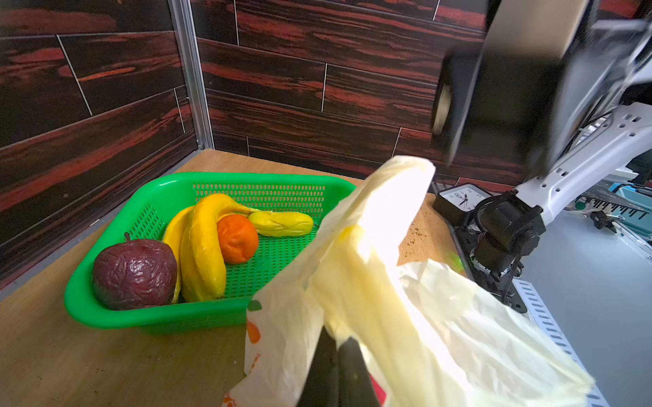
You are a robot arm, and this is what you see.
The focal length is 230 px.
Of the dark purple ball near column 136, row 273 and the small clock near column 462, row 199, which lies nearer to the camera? That would be the dark purple ball.
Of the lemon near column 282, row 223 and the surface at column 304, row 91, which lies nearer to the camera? That would be the lemon near column 282, row 223.
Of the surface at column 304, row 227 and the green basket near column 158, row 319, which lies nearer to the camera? That would be the green basket near column 158, row 319.
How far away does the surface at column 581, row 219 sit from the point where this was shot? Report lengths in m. That's 0.673 meters.
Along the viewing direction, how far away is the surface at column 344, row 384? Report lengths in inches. About 2.5 inches from the camera.
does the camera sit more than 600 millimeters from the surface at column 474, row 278 No.
